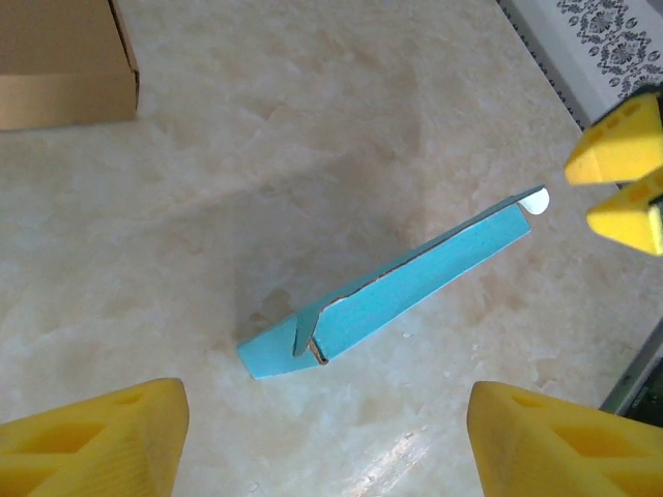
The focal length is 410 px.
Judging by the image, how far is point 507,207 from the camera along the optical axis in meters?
0.284

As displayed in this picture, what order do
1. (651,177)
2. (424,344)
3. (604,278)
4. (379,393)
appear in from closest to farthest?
(651,177) → (379,393) → (424,344) → (604,278)

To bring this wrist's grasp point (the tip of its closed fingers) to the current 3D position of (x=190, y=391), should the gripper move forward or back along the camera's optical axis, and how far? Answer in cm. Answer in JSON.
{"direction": "forward", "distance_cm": 19.4}

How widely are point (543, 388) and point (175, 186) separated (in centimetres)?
41.5

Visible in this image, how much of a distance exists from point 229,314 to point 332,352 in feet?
0.453

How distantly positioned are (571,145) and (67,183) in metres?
0.649

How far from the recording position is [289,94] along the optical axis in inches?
16.24

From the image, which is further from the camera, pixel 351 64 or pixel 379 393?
pixel 351 64

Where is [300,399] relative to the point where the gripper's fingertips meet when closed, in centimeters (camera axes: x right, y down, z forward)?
(-1.9, 8.1, 22.5)

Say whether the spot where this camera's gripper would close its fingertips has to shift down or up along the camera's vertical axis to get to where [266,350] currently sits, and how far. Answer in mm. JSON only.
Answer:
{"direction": "down", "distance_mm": 30}

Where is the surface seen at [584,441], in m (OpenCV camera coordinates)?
(0.046, 0.034, 0.071)

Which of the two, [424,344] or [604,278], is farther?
[604,278]

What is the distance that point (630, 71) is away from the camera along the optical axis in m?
0.617

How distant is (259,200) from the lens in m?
0.360

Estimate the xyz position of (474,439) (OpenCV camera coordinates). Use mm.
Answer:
(34, 42, 91)

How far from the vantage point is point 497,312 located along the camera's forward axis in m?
0.435

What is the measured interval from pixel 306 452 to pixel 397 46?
470mm

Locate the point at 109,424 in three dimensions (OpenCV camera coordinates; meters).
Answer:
(-0.037, 0.030, 0.069)

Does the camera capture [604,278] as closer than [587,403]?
No

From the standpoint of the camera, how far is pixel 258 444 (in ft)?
0.969

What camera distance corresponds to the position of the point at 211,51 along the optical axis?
389 millimetres

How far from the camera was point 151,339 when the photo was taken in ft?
0.947

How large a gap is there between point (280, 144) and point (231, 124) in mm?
48

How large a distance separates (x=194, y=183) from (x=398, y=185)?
21.0 cm

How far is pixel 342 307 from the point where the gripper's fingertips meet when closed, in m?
0.114

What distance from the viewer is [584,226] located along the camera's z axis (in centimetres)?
55.5

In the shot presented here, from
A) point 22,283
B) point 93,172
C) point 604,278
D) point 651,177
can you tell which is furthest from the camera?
point 604,278
